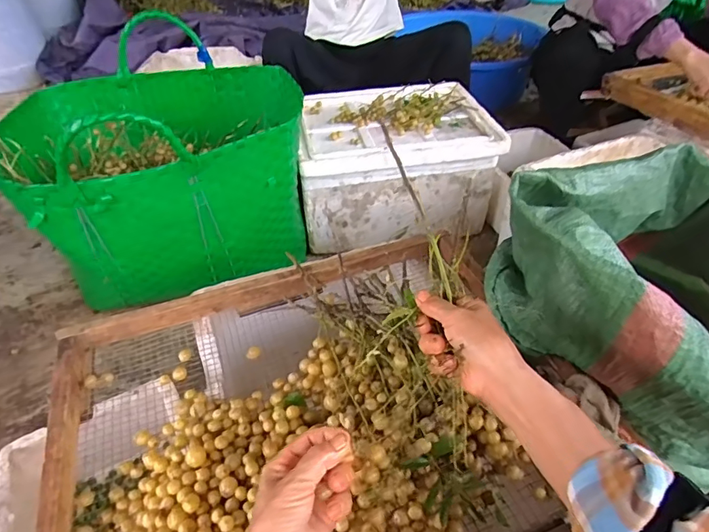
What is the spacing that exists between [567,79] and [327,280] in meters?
1.052

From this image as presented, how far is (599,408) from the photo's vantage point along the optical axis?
1.594ft

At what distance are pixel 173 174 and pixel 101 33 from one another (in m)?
1.810

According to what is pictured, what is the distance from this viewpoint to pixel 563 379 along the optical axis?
0.538m

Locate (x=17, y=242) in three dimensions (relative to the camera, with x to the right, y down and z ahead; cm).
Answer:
(-92.8, -6.6, 131.1)

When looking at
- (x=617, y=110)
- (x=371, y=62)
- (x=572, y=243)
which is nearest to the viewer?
(x=572, y=243)

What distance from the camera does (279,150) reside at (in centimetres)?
92.1

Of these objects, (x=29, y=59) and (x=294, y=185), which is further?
(x=29, y=59)

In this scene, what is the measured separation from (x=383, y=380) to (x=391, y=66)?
1133mm

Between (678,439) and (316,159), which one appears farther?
(316,159)

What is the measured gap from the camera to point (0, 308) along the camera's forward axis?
1.103 meters

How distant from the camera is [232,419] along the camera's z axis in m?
0.549

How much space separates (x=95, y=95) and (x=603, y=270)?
1194 millimetres

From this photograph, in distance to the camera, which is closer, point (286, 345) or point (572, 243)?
point (572, 243)

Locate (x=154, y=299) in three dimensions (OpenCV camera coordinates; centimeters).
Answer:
(-42.2, 7.1, 100.7)

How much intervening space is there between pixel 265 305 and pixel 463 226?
69.3 centimetres

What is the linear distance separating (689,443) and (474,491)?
0.222m

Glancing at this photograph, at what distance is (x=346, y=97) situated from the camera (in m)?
1.261

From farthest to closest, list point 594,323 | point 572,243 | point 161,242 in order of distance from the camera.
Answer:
point 161,242, point 594,323, point 572,243

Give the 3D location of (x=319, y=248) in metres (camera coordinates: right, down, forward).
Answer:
(-0.089, -0.044, 1.216)

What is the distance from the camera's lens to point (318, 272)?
70.5 cm

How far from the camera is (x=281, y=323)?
27.01 inches

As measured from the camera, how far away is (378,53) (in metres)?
1.410
